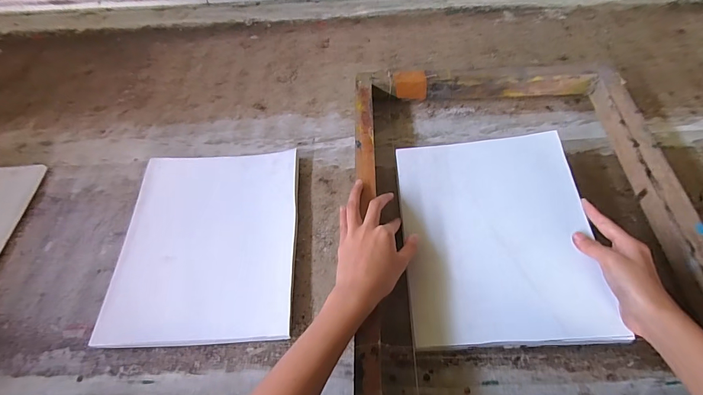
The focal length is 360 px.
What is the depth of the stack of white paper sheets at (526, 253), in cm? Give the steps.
Edge pixels: (412, 331), (633, 333)
True size ~ 27.3 cm
Apparent size = sqrt((633 - 412)**2 + (333 - 331)**2) = 221 px
Depth = focal length * true size / apparent size = 360 * 27.3 / 221 = 44.5 cm
